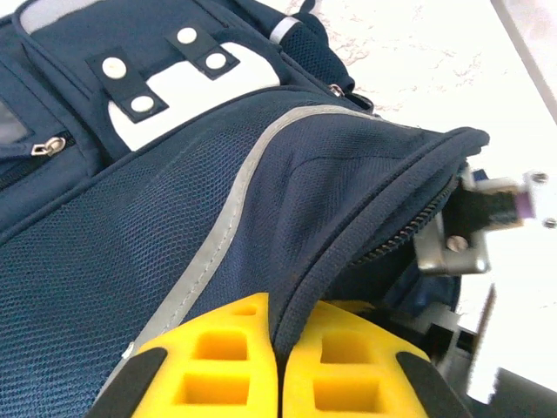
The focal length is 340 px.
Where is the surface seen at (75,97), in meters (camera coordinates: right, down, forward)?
(-0.129, -0.070, 0.216)

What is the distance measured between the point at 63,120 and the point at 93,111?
0.75 inches

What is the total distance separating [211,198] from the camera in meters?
0.148

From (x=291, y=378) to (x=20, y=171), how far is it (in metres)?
0.212

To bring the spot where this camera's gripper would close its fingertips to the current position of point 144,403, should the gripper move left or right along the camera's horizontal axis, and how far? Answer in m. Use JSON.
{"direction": "left", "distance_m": 0.021}

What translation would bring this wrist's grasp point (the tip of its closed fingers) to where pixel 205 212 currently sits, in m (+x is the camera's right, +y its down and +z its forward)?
(-0.032, -0.028, 0.052)

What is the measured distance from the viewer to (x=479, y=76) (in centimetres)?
43.7

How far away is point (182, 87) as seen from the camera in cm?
22.1

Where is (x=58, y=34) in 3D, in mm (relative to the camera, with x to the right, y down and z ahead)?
(-155, -122, 238)

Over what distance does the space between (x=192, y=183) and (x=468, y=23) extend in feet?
1.637

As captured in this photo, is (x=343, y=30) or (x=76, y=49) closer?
(x=76, y=49)

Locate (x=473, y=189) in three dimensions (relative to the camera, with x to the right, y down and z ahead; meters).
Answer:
(0.066, -0.006, 0.115)

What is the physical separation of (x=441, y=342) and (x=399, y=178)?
9.2 cm

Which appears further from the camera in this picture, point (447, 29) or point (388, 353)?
point (447, 29)

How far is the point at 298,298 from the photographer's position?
2.59 inches

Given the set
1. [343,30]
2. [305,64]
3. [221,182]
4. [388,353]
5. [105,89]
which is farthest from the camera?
[343,30]

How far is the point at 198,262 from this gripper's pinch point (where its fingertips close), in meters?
0.058

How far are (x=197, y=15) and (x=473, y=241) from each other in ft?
0.810

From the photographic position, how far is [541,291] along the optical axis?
1.160ft

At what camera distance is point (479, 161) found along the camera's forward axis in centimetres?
39.1

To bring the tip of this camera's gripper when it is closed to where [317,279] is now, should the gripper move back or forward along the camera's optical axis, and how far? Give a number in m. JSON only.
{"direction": "back", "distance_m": 0.030}

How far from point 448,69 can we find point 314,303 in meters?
0.461

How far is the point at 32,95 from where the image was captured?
21.9 cm

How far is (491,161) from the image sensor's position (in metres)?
0.395

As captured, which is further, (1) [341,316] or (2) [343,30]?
(2) [343,30]

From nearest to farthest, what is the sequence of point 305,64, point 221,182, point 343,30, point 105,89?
point 221,182
point 105,89
point 305,64
point 343,30

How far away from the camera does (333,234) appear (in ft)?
0.222
